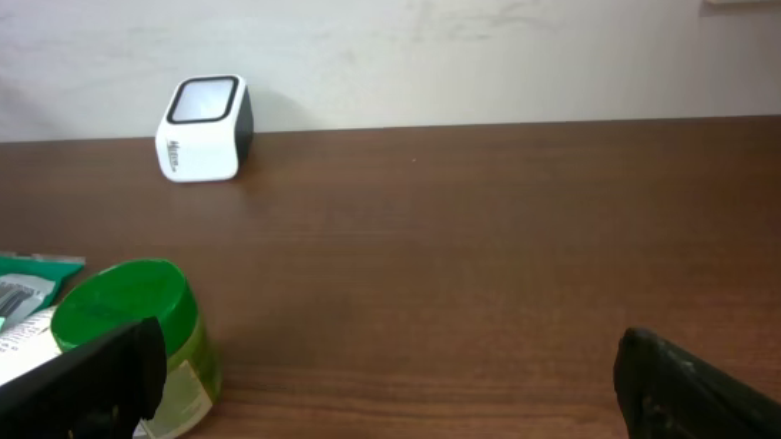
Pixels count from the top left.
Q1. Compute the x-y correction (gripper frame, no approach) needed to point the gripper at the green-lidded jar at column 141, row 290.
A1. Left by 12.7 cm; down by 8.3 cm.

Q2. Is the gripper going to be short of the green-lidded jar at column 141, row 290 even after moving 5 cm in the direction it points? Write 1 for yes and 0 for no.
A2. 1

